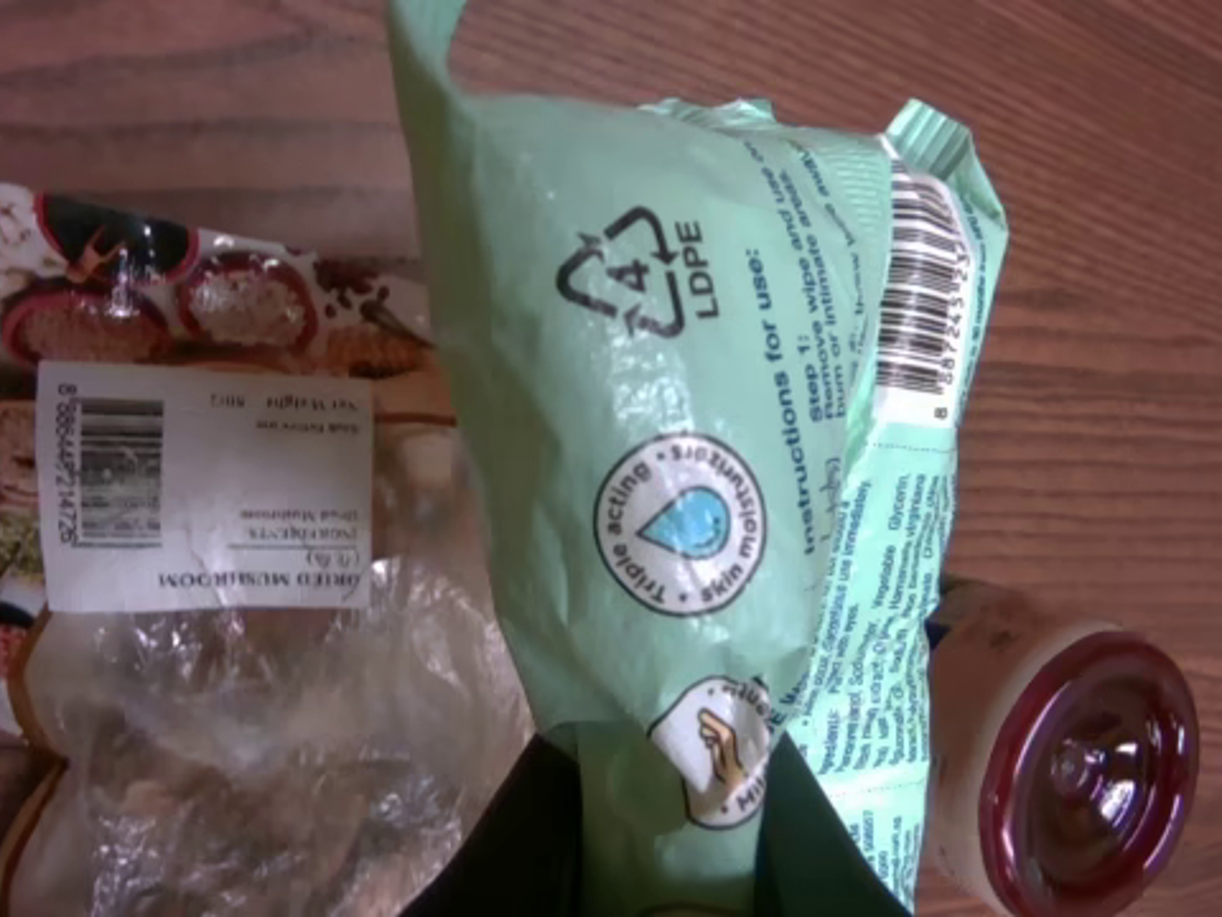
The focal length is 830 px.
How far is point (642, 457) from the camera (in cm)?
6.5
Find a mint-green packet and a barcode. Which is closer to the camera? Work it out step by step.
Mint-green packet: at (714, 271), depth ~ 6.8 cm
Barcode: at (120, 434), depth ~ 13.6 cm
Comparison: 6.8 < 13.6
Answer: mint-green packet
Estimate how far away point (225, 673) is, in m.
0.144
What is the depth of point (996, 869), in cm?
16.3
